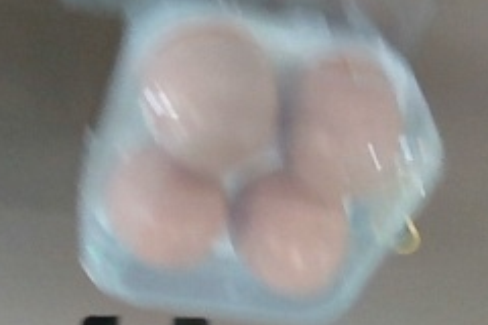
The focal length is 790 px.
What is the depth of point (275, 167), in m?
0.268
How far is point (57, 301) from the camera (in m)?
0.350
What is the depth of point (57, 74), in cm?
28.7
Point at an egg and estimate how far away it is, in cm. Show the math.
Position in the image: (208, 90)
Endpoints: (169, 34), (252, 158)
Size in the image = √((252 − 169)² + (158 − 34)²) = 149 px
Physical size ≈ 4.8 cm
Distance = focal length × physical size / size in the image = 790 × 4.8 / 149 = 25.4 cm
